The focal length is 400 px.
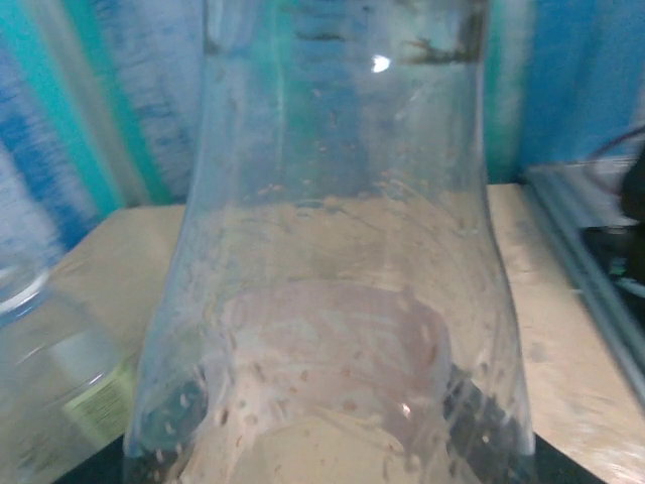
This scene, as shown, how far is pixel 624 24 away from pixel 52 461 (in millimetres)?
817

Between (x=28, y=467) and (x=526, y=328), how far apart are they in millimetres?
461

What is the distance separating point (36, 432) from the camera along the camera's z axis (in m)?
0.360

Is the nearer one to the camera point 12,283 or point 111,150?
point 12,283

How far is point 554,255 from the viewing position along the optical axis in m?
0.454

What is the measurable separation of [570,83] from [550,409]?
487 mm

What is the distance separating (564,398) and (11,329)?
386 mm

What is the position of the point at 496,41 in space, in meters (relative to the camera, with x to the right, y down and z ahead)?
(0.244, -0.284, 0.552)

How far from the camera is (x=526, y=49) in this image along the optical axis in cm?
55.3

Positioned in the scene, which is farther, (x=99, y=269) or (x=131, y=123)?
(x=131, y=123)

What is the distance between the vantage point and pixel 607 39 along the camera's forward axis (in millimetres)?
535

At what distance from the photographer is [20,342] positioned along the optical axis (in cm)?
21.8

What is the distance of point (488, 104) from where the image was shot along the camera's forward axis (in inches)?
23.76

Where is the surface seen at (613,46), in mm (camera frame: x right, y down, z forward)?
(400, -270, 538)

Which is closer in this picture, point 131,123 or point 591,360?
point 591,360

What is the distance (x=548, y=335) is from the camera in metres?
0.365

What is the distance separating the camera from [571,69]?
0.561m

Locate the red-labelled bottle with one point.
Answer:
(333, 253)
